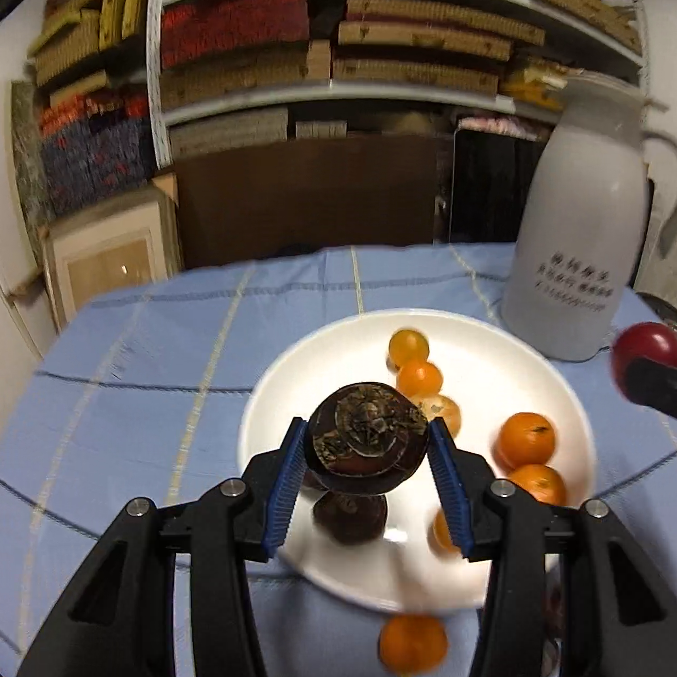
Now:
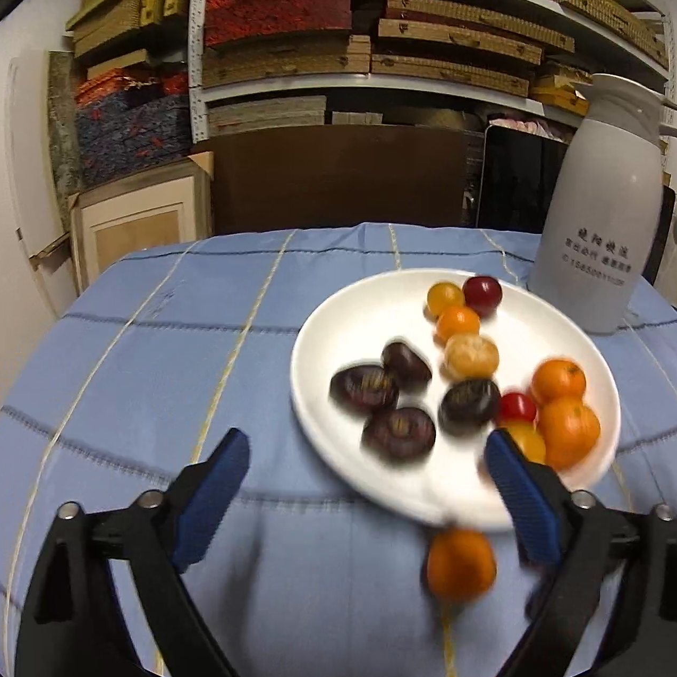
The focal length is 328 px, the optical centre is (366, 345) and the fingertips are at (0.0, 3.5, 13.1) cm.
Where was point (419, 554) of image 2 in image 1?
[375, 635]
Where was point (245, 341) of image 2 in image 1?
[204, 403]
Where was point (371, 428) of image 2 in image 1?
[323, 506]
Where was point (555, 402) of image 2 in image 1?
[522, 468]
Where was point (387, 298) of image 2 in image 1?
[343, 352]
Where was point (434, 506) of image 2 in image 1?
[389, 592]
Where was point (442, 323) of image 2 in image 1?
[402, 377]
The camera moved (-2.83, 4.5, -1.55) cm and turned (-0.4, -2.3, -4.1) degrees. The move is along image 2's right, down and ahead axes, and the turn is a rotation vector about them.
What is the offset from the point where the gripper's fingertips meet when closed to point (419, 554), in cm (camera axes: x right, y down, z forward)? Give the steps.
Match in image 1: (375, 635)
Lens distortion: too large to triangulate
Estimated depth ≈ 15.5 cm
Right of the camera ≈ 3.0 cm
Down from the camera ≈ 11.7 cm
Offset = (right, down, depth) - fingertips = (3.0, 11.7, 15.5) - (0.0, 3.5, 13.1) = (3.0, 8.2, 2.4) cm
Would closing now pinch that exact spot? no
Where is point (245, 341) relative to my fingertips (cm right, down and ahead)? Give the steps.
Match in image 1: (204, 403)
Lens distortion: too large to triangulate
Estimated depth ≈ 28.9 cm
Right of the camera ≈ -11.2 cm
Down from the camera ≈ -0.4 cm
Offset = (right, down, depth) - fingertips = (-11.2, -0.4, 28.9) - (0.0, 3.5, 13.1) = (-11.2, -3.9, 15.8) cm
Would closing now pinch that exact spot? no
